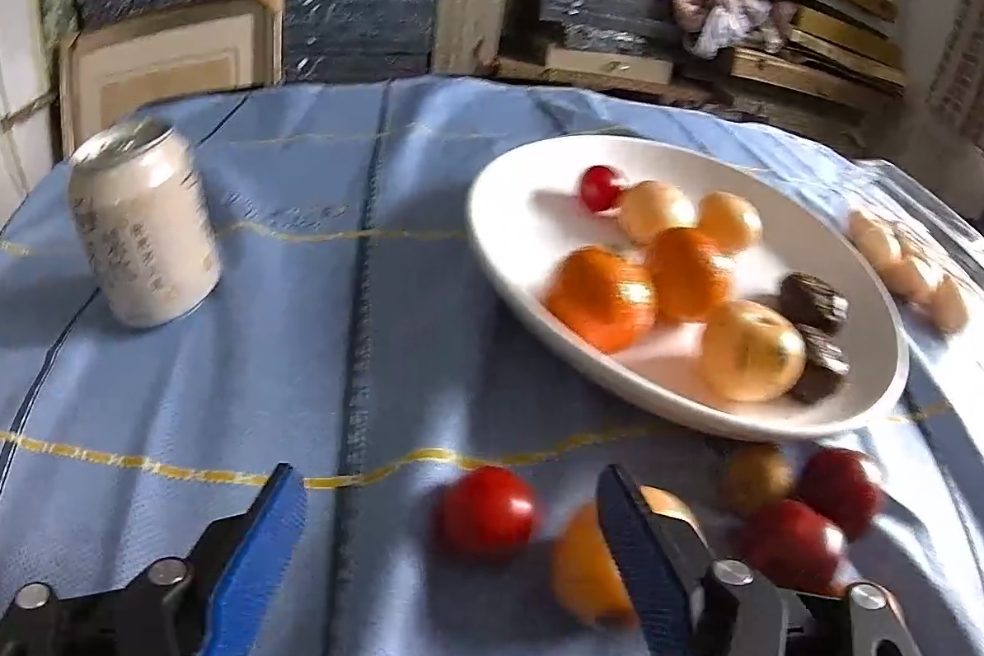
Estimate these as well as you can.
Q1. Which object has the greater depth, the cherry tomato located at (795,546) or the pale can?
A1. the pale can

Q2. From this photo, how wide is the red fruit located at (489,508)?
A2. approximately 31 millimeters

